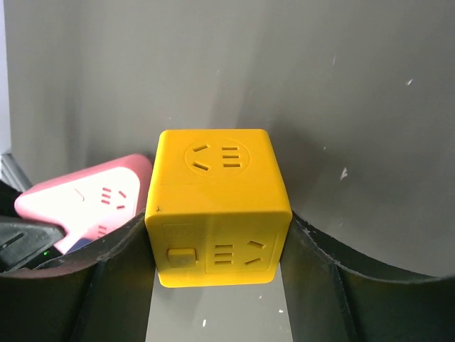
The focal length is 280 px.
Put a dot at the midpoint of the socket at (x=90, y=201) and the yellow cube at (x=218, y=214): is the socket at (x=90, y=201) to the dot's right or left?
left
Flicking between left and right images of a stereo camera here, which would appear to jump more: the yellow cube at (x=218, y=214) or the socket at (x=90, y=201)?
the yellow cube
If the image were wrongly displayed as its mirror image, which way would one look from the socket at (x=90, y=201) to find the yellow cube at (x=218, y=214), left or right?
left
